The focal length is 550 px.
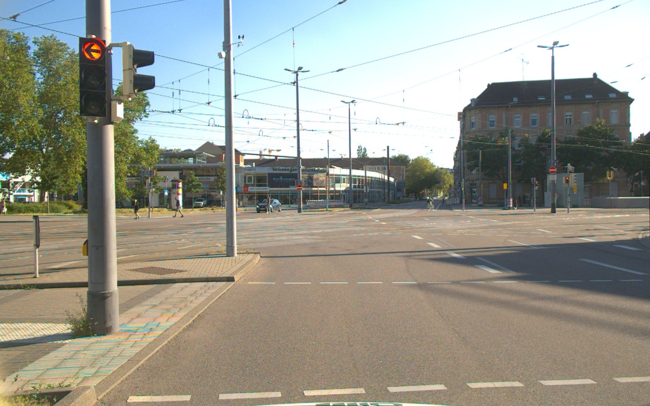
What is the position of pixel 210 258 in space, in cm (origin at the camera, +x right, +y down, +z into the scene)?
(-286, 134, 1306)

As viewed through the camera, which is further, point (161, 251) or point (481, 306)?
point (161, 251)

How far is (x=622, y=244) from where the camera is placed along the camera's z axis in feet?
64.2

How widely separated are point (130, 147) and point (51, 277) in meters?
64.9

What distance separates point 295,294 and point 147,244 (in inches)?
439

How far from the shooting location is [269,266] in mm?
12566

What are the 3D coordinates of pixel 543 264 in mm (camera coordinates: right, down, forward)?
(5332, 1547, 13644)

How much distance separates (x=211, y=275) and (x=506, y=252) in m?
9.75

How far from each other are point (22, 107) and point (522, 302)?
190 ft

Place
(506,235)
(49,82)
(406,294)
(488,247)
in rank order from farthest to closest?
(49,82)
(506,235)
(488,247)
(406,294)

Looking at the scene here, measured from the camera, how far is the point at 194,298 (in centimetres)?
832

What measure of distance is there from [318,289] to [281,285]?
2.64 feet

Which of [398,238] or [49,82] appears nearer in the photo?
[398,238]

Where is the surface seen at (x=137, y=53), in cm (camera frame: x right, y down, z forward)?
(-217, -156, 615)

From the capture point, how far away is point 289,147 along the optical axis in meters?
51.0

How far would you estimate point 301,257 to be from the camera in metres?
14.7

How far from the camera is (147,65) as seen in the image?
6300 mm

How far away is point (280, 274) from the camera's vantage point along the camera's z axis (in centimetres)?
1144

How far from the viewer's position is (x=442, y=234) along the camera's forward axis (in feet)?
75.4

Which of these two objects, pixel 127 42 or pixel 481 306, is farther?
pixel 481 306

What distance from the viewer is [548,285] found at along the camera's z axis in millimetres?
10382

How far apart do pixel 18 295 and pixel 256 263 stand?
16.7ft

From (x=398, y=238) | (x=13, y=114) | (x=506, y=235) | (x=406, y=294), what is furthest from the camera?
(x=13, y=114)
